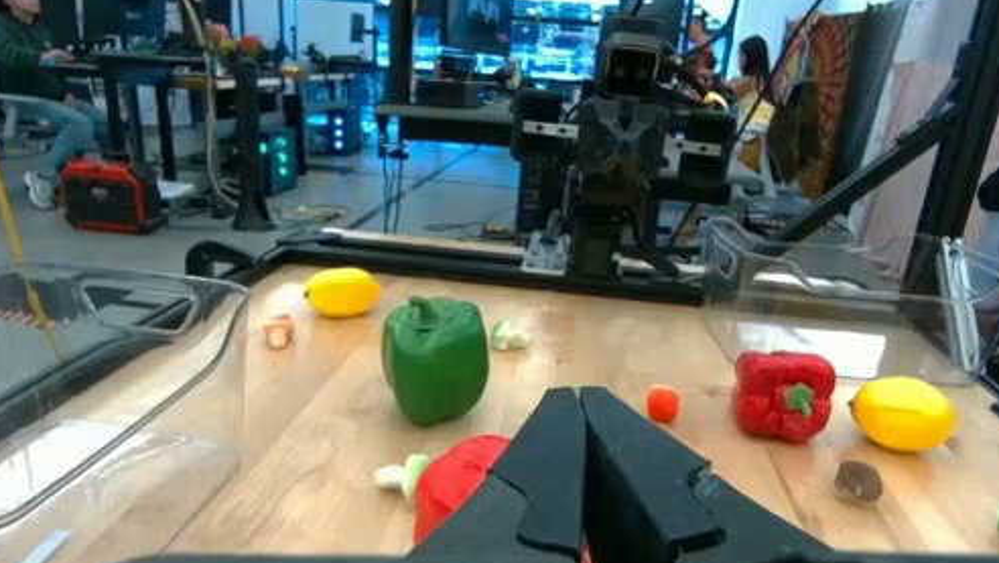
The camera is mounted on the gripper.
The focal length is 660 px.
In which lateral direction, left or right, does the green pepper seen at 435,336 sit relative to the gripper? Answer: left
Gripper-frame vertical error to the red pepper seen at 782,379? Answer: down: 15 cm
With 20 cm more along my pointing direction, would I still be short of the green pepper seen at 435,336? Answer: yes
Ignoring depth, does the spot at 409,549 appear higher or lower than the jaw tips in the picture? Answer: lower
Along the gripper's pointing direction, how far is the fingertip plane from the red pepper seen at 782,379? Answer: approximately 33 cm
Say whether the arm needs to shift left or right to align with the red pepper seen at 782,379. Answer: right
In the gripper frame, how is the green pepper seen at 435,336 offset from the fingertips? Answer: left: 6 cm, down: 11 cm, forward: 31 cm
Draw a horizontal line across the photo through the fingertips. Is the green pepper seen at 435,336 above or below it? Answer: above
